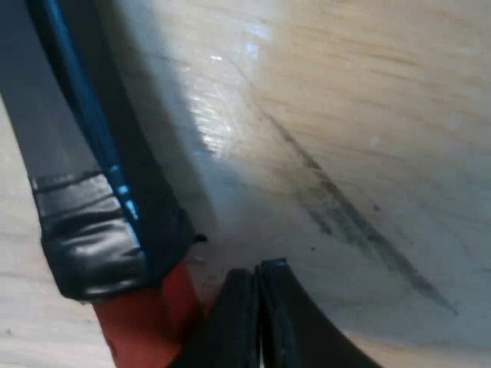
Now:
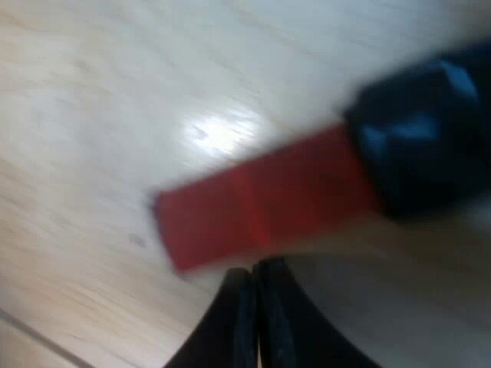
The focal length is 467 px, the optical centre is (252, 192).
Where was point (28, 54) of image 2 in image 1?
out of view
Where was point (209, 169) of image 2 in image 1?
out of view
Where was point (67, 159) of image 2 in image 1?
out of view
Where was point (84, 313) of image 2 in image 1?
out of view
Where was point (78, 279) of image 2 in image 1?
out of view
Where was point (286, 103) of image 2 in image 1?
out of view
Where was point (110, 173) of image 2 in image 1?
out of view
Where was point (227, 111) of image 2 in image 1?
out of view
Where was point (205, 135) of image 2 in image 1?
out of view
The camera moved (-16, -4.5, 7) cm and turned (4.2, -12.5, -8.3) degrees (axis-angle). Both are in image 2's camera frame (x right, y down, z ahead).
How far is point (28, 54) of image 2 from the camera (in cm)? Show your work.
Same point in image 1: out of view, so can't triangulate
Depth ≈ 13.7 cm
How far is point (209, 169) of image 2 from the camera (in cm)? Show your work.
Same point in image 1: out of view, so can't triangulate
Depth ≈ 12.1 cm
